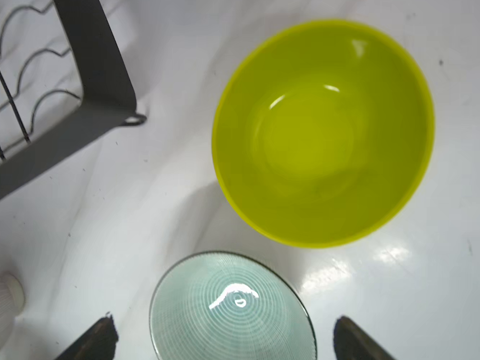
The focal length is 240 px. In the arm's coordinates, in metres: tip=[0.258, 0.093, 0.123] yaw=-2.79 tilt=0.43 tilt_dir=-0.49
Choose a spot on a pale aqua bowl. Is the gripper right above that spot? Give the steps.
Pale aqua bowl: at (232, 336)
Spot straight below the gripper: (247, 266)
Error right in the image ≈ -0.019 m
Error up in the image ≈ -0.081 m
Image right, in the arm's axes = (cos(yaw), sin(yaw)) = (cos(-2.79), sin(-2.79)) = (-0.939, -0.344)
Image up, in the arm's axes = (-sin(yaw), cos(yaw)) = (0.344, -0.939)
Move = error right × image right + error up × image up = -0.019 × (-0.939, -0.344) + (-0.081) × (0.344, -0.939) = (-0.010, 0.083) m
Target = tip + move = (0.258, 0.093) + (-0.010, 0.083) = (0.248, 0.176) m
Length of the move = √((-0.010)² + 0.083²) = 0.084 m
Lined up (within 0.02 m)? 0.084 ≥ 0.02, so no
